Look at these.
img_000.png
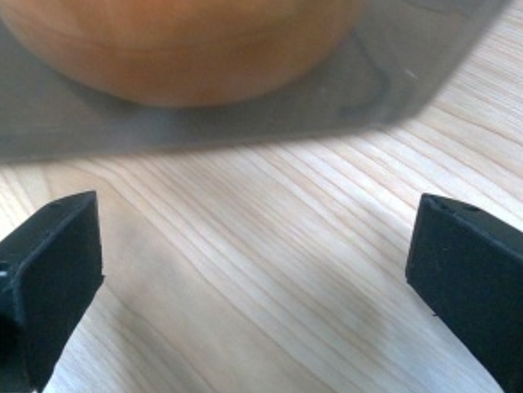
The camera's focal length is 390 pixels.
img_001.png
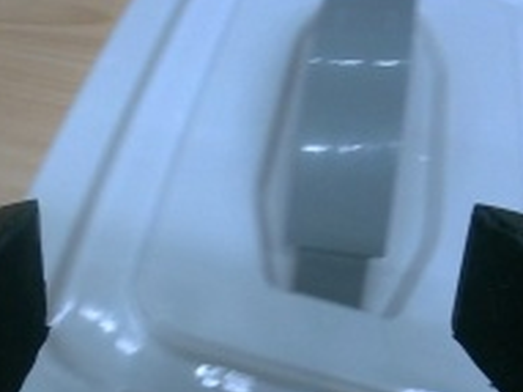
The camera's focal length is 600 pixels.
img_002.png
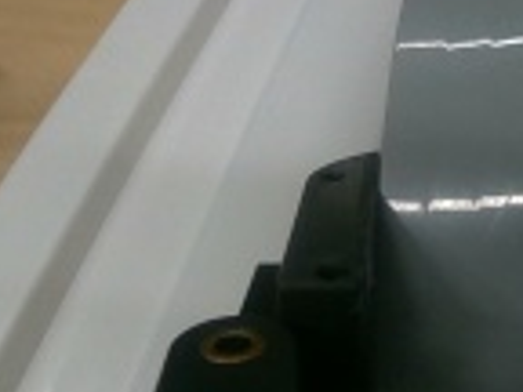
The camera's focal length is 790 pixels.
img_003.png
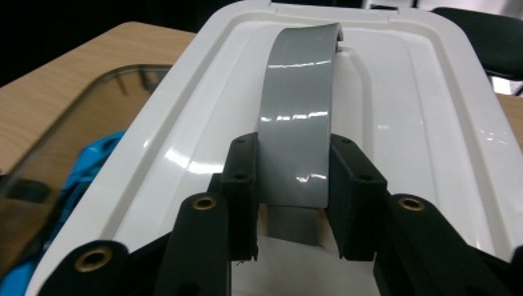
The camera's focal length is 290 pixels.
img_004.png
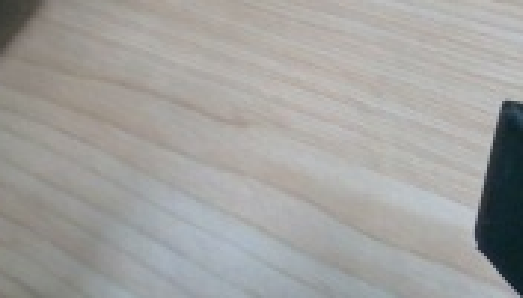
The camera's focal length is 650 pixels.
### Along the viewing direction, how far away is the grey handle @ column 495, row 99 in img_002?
around 9.5 cm

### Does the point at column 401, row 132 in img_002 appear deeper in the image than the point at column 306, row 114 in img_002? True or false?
false

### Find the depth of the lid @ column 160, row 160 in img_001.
around 18.2 cm

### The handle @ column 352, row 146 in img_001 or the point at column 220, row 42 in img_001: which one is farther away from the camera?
the point at column 220, row 42 in img_001

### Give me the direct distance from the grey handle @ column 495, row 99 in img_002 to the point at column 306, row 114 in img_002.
around 9.7 cm

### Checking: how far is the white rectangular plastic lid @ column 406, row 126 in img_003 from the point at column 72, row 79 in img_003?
around 54.2 cm

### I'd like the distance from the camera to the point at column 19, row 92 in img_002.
around 22.2 cm

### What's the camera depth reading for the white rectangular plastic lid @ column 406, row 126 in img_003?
around 14.5 cm

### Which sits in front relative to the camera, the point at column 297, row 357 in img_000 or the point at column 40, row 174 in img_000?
the point at column 297, row 357 in img_000

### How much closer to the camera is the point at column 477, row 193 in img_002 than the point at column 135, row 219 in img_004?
6.7 cm

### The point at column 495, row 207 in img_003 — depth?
around 9.4 cm

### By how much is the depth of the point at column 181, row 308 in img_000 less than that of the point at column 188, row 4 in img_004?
9.9 cm

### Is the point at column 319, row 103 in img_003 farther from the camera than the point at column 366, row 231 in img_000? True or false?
false

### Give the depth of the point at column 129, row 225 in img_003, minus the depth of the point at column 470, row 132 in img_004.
-8.9 cm

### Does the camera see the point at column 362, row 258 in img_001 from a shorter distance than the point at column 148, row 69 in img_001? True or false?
true

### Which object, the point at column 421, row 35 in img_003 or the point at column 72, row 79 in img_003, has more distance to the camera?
the point at column 72, row 79 in img_003

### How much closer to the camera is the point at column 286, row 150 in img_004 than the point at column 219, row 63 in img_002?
3.0 cm

